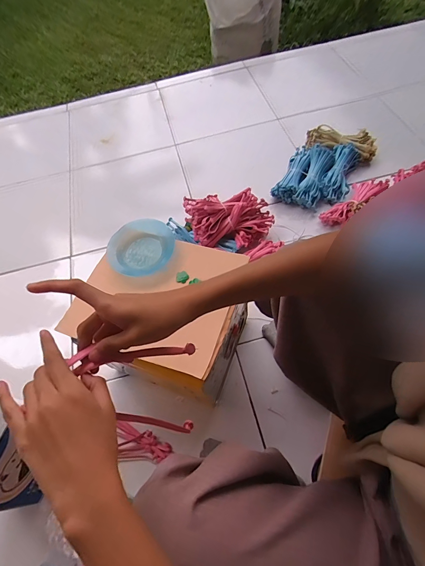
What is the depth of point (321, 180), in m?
0.925
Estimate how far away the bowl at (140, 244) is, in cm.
61.0
